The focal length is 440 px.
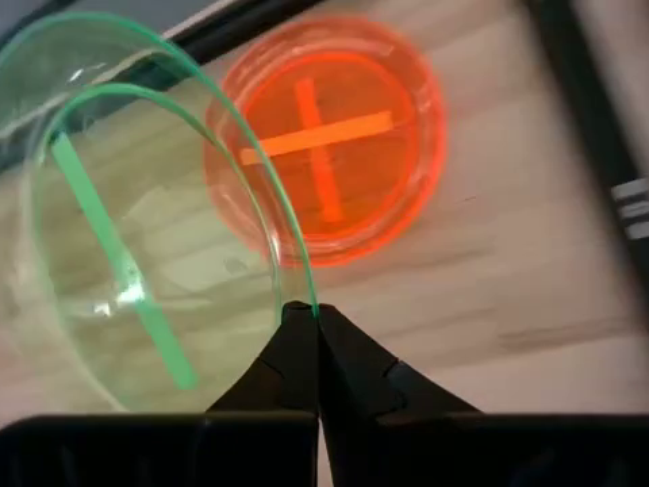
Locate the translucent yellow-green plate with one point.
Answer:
(119, 215)

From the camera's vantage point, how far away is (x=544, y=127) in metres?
0.265

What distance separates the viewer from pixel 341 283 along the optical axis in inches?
11.55

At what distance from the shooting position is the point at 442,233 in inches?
10.94

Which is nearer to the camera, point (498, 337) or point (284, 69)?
point (498, 337)

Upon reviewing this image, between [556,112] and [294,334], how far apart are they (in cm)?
24.2

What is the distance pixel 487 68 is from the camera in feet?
0.901

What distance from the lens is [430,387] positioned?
6.8 centimetres

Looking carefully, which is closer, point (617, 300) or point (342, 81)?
point (617, 300)

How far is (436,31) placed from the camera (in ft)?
0.933

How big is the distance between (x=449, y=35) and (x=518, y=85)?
0.053 metres

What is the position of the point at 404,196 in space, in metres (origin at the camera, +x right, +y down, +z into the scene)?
(0.049, -0.029, 0.283)

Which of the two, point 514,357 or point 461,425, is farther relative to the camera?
point 514,357

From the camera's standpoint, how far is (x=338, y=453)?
8.3 cm

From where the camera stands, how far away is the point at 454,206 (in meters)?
0.276

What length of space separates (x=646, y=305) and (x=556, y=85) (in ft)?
0.418

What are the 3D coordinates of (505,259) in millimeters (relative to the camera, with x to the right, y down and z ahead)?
(104, 9, 268)
